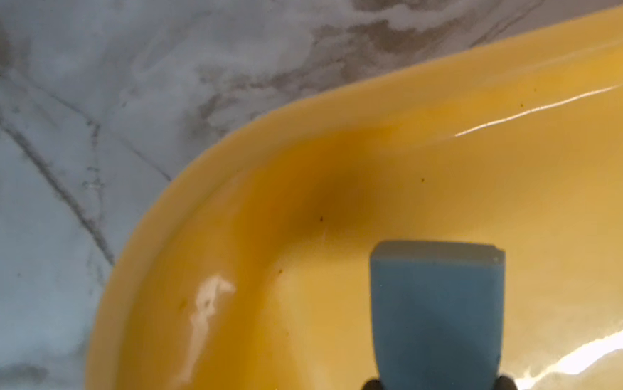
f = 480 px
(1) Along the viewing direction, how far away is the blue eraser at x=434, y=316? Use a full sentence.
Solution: In camera coordinates, the blue eraser at x=434, y=316 has a depth of 83 millimetres.
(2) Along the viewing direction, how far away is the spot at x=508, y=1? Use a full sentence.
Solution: In camera coordinates, the spot at x=508, y=1 has a depth of 121 millimetres.
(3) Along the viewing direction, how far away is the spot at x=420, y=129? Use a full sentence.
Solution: In camera coordinates, the spot at x=420, y=129 has a depth of 128 millimetres.
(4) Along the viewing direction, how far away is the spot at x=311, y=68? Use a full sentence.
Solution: In camera coordinates, the spot at x=311, y=68 has a depth of 136 millimetres.
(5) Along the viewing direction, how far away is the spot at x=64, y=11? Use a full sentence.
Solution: In camera coordinates, the spot at x=64, y=11 has a depth of 146 millimetres.
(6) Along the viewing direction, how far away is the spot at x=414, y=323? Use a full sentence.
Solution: In camera coordinates, the spot at x=414, y=323 has a depth of 84 millimetres.
